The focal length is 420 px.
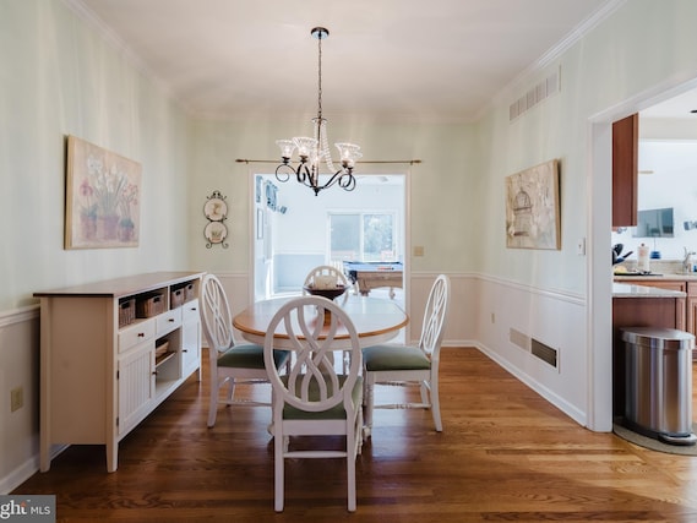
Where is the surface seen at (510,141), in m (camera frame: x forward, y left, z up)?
(3.97, -1.54, 1.14)

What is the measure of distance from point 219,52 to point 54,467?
114 inches

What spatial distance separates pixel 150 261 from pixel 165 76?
162 centimetres

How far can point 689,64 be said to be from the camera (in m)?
1.97

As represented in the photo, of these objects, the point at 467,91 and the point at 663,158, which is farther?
the point at 663,158

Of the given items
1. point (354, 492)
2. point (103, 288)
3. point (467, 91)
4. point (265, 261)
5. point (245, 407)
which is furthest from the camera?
point (265, 261)

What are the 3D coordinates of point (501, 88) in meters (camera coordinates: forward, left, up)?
(3.94, -1.45, 1.63)

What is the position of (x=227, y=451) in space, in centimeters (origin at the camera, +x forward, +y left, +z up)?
(249, 70, -110)

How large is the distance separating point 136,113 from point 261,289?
2.68 metres

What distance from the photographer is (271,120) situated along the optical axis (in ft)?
15.6

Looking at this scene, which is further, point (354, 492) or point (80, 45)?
point (80, 45)

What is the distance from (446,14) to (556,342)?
8.00 ft

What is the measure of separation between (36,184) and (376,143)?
333 centimetres

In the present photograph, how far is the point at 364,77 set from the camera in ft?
12.1

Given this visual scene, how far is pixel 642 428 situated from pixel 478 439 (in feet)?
3.56

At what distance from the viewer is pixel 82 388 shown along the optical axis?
2235mm

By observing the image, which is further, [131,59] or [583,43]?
[131,59]

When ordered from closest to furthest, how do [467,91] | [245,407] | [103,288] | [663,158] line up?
[103,288], [245,407], [467,91], [663,158]

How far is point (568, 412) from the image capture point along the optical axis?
296cm

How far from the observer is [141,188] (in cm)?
356

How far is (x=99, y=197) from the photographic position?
9.43 ft

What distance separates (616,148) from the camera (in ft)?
9.50

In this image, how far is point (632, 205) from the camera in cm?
287
